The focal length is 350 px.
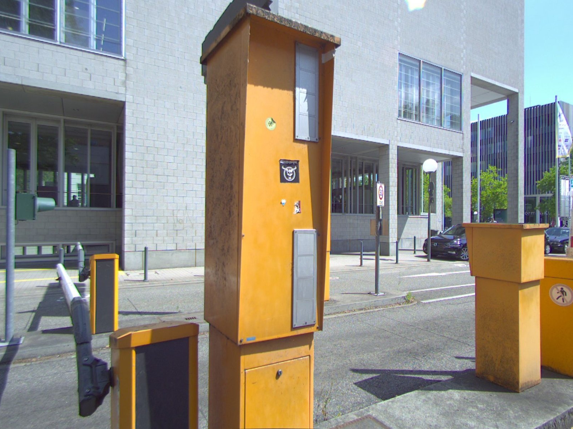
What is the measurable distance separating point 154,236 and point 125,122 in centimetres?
332

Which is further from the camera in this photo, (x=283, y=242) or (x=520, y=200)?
(x=520, y=200)

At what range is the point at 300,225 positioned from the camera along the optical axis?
20.2ft

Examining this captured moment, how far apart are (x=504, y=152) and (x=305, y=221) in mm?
20835

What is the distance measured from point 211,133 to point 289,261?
10948 millimetres

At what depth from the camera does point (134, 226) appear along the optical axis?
1030 cm

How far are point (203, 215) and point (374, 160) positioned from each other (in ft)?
62.2

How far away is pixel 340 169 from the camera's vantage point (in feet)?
60.0

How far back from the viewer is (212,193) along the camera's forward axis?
1404mm

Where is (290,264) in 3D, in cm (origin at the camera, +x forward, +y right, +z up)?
(1154, 11, -156)

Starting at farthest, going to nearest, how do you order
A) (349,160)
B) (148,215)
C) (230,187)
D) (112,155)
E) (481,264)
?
(349,160) > (112,155) > (148,215) > (481,264) > (230,187)

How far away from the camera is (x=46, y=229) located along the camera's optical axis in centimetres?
1131

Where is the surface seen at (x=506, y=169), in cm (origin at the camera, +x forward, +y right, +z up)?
(2182, 1342, 261)

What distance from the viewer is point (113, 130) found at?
1238 cm

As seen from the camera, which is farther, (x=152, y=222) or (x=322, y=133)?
(x=152, y=222)

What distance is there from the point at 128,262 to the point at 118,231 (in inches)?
109

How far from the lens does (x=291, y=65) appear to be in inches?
49.3

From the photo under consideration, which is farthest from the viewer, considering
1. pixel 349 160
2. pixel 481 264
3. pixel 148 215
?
pixel 349 160

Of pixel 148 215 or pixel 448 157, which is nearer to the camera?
pixel 148 215

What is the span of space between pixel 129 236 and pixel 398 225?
1454 centimetres

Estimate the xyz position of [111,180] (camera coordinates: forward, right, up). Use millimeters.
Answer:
(12331, -6164, 1155)

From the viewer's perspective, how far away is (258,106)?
1527 mm

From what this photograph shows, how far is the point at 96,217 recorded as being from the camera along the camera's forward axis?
12.1 m
